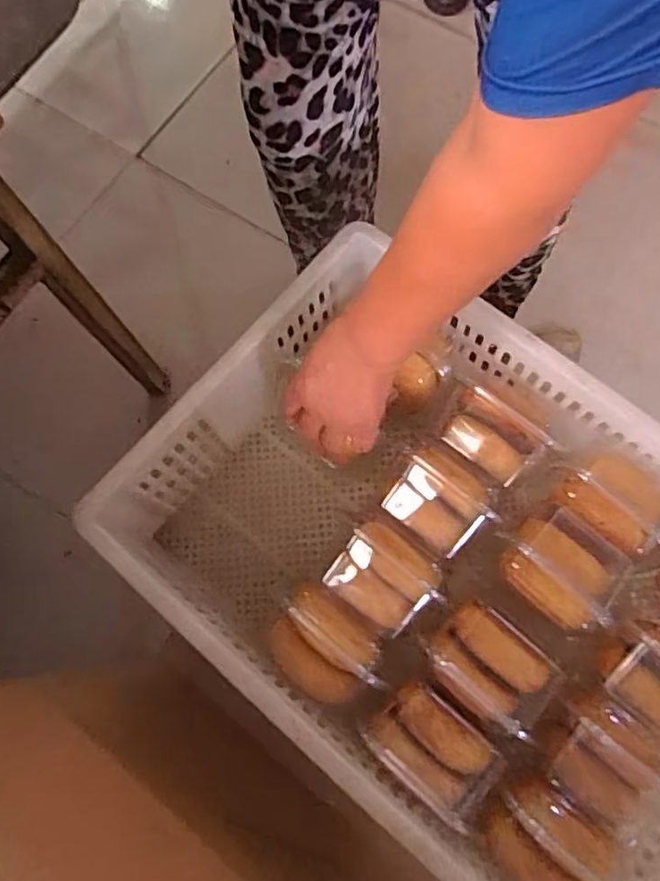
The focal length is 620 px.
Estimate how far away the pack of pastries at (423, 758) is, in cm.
53.2
